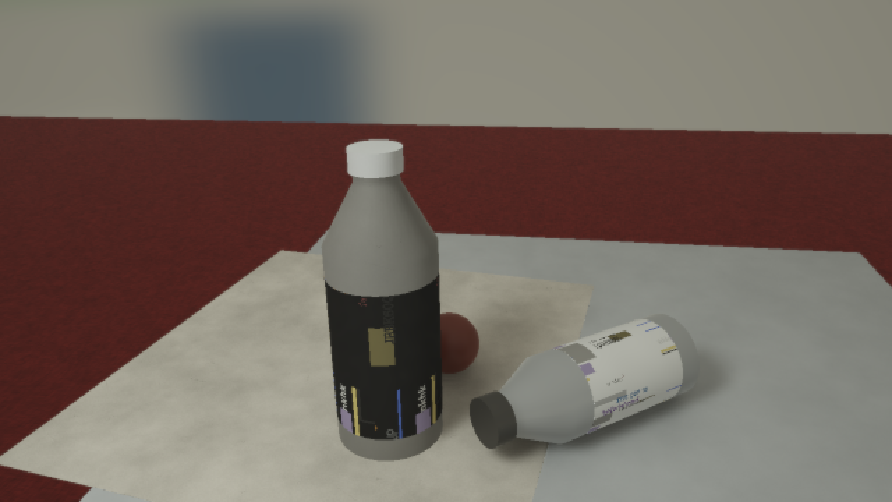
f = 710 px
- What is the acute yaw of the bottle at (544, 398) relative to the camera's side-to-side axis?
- 30°.
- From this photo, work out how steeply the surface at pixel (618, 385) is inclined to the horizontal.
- 65°.
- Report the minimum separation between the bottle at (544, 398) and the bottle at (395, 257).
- 2.1 centimeters.
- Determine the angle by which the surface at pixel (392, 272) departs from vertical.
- 0°.
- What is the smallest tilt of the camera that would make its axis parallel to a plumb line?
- 67°.
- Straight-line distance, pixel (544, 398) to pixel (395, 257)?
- 11.9 centimeters.
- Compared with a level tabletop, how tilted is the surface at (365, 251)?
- 61°.
